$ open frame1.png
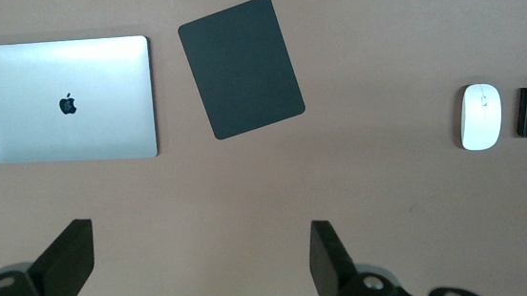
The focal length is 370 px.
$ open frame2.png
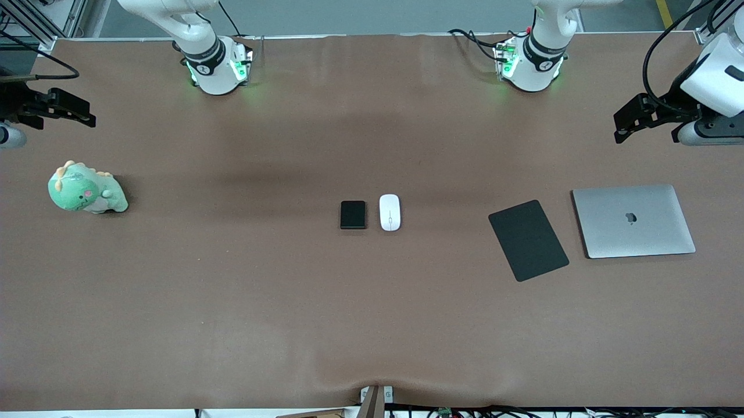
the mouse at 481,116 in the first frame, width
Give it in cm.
6.3 cm.
